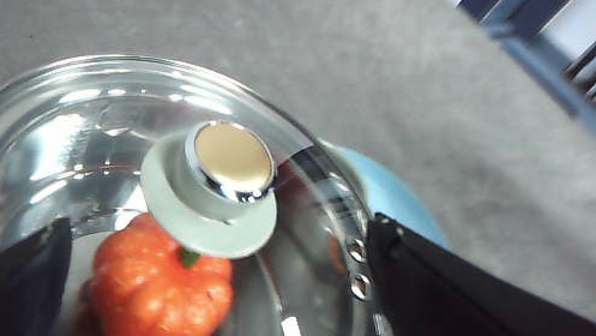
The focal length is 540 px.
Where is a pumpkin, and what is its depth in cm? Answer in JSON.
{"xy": [158, 297], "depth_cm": 28.5}
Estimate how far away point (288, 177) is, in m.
0.37
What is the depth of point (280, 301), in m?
0.37
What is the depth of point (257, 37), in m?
0.68
